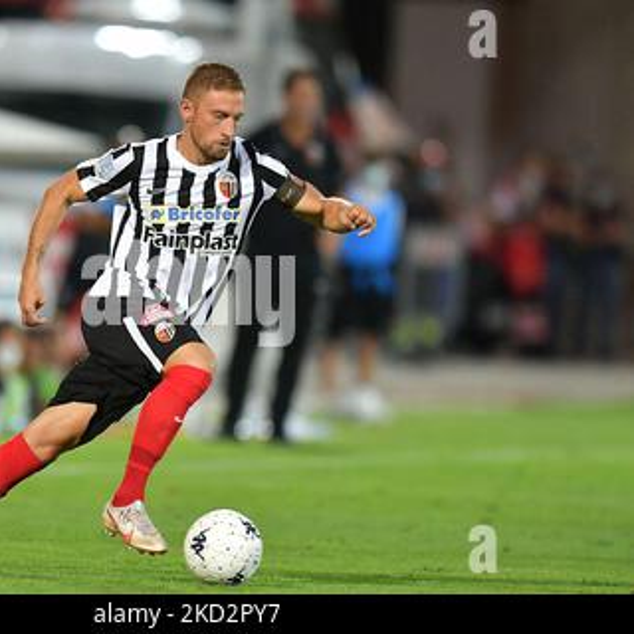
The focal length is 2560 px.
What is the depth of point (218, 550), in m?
9.734
